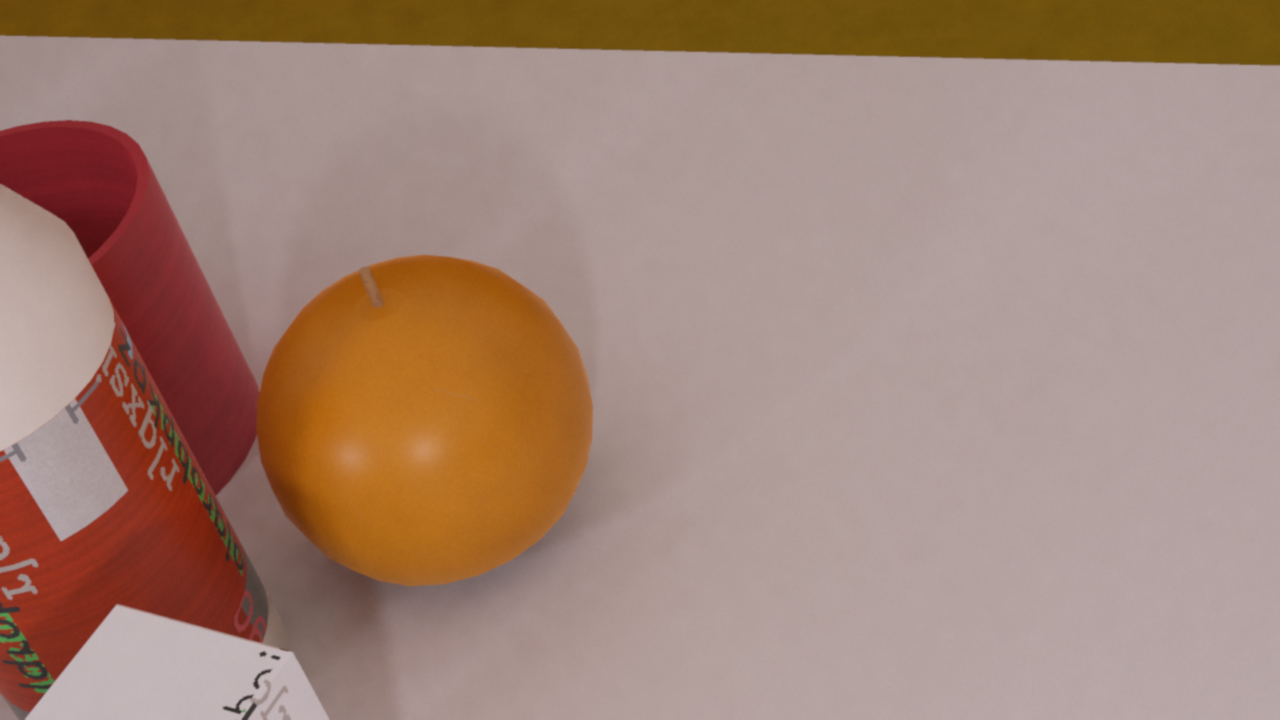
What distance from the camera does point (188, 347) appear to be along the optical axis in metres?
0.487

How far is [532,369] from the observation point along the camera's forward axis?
427 millimetres

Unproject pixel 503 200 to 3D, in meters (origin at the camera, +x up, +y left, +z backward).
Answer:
(0.048, 0.041, -0.575)

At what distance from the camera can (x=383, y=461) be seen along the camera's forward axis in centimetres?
41.5

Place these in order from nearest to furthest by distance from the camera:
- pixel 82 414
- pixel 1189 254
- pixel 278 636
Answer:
pixel 82 414
pixel 278 636
pixel 1189 254

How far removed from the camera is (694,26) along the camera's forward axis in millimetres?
2397

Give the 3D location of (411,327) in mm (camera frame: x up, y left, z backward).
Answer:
(7, 50, -423)

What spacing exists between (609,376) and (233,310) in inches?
5.04

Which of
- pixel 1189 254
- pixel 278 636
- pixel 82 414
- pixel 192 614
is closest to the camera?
pixel 82 414

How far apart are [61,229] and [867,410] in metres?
0.198

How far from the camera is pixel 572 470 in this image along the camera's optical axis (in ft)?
1.441

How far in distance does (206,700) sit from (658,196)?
263 mm

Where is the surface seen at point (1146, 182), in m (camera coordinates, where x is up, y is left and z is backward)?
(0.048, -0.136, -0.514)

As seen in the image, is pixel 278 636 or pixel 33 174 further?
pixel 33 174

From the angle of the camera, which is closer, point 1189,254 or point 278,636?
point 278,636

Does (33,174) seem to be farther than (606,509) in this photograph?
Yes

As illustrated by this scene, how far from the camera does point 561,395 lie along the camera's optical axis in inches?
17.02

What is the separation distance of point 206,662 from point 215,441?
16.9 cm

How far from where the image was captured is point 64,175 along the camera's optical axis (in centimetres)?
51.8

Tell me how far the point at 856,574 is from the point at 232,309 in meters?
0.223

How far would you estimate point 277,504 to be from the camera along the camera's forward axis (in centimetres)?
49.8

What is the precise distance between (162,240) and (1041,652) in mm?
235

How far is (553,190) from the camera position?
1.881ft
